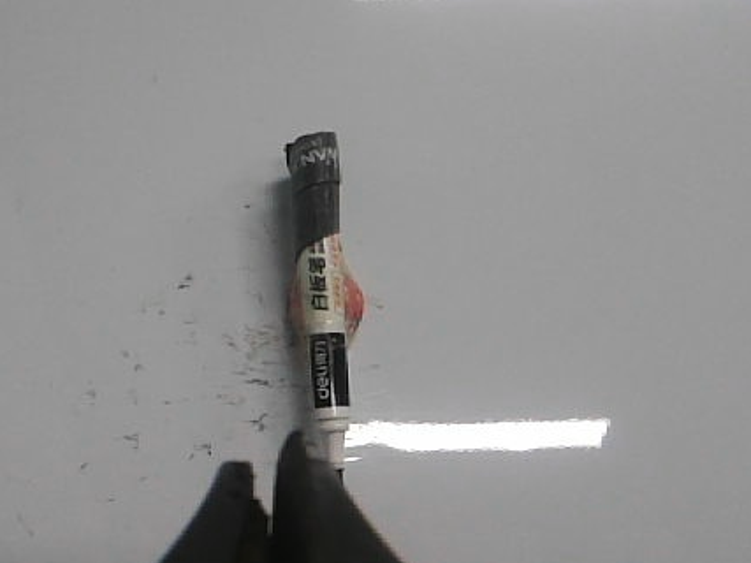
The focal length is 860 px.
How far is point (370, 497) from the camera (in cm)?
33.8
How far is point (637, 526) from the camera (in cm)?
33.8
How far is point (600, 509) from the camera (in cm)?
33.9
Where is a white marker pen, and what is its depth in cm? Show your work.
Pixel: (326, 298)
Endpoints: (290, 304), (362, 302)
Span in pixels = √((362 - 290)² + (304 - 302)²) = 72 px
True span ≈ 2.9 cm
Depth = focal length · true span / span in pixels = 860 · 2.9 / 72 = 34.6 cm
